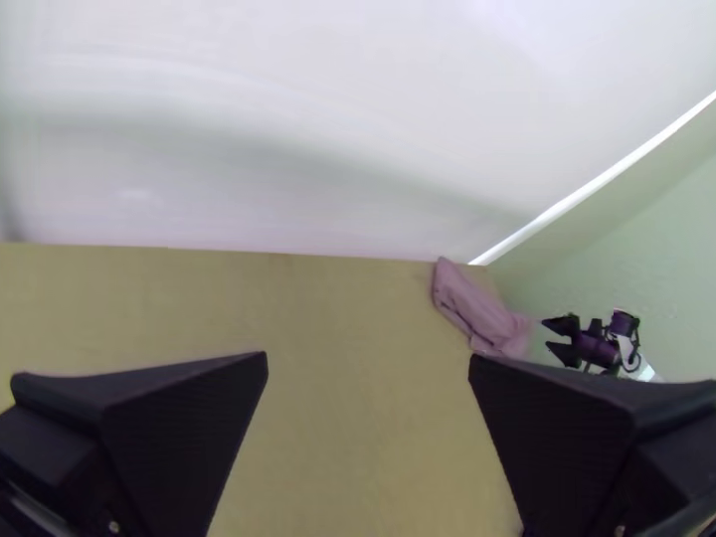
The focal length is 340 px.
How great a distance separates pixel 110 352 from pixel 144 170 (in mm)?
238

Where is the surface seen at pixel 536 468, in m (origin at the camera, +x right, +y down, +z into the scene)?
(0.042, 0.047, 0.063)

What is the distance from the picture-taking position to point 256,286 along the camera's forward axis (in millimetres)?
477

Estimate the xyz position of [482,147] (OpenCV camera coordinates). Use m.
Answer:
(0.232, -0.227, 0.585)

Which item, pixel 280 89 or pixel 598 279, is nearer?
pixel 280 89

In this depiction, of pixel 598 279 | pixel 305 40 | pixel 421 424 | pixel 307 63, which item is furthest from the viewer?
pixel 598 279

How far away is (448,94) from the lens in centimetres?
44.1

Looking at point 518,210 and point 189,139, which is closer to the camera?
point 189,139

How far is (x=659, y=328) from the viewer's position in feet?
4.259

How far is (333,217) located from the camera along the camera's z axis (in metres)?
0.657

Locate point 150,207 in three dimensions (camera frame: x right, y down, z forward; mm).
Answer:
(-314, -94, 446)

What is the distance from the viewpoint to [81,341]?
0.293m

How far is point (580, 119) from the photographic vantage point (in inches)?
22.21

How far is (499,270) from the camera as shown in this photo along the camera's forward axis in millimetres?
1497

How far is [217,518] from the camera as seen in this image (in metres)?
0.282

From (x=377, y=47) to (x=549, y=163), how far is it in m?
0.570

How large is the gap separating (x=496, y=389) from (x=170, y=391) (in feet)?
0.269

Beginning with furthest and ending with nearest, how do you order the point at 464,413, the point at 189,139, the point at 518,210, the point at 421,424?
the point at 518,210
the point at 464,413
the point at 421,424
the point at 189,139

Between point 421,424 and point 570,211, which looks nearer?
point 421,424

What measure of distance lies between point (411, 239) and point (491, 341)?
32.3 cm

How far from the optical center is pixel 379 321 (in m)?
0.580

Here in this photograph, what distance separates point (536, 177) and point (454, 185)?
10.15 inches

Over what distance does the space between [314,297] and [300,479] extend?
27.2 centimetres
